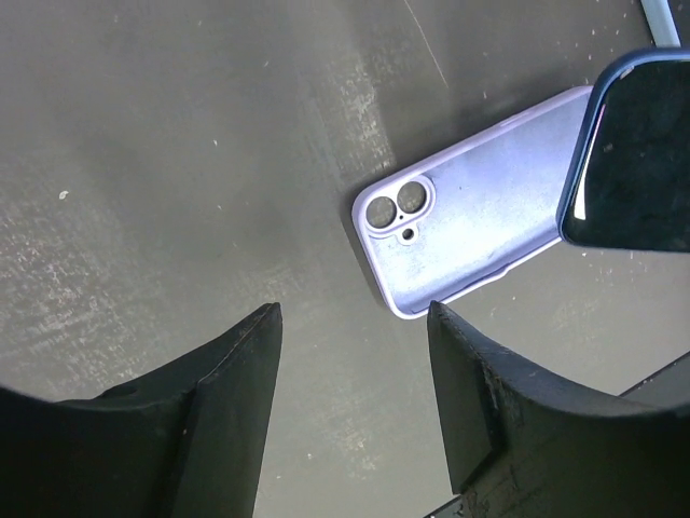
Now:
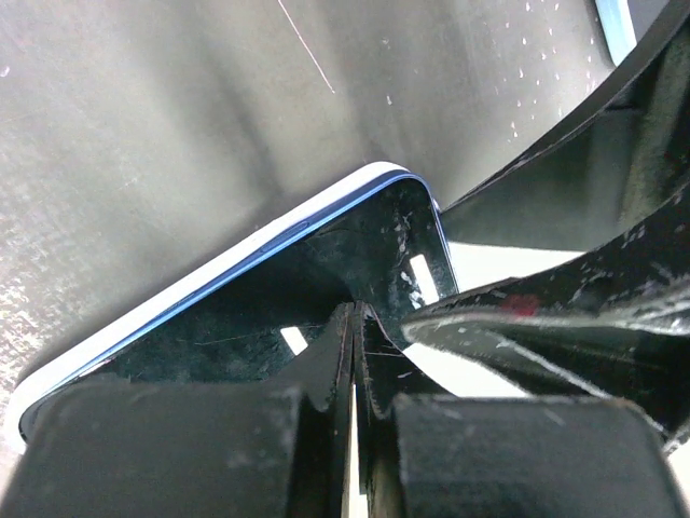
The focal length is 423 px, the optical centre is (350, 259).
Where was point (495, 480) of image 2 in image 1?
on the gripper
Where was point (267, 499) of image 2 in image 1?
on the gripper
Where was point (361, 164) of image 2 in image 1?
[461, 139]
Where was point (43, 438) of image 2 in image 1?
on the gripper
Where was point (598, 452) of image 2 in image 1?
on the gripper
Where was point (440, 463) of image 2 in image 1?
on the gripper
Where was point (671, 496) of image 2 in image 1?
on the gripper
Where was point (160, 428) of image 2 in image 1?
on the gripper
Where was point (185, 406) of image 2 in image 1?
on the gripper
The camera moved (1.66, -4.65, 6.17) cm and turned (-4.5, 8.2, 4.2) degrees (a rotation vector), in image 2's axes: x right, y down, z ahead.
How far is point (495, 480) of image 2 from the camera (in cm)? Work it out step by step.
Match in image 1: it moves with the camera, so can't triangulate
Depth by eye ≈ 3.0 cm
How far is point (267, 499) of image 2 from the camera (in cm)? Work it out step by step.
Match in image 1: it moves with the camera, so can't triangulate
Depth by eye ≈ 3.0 cm
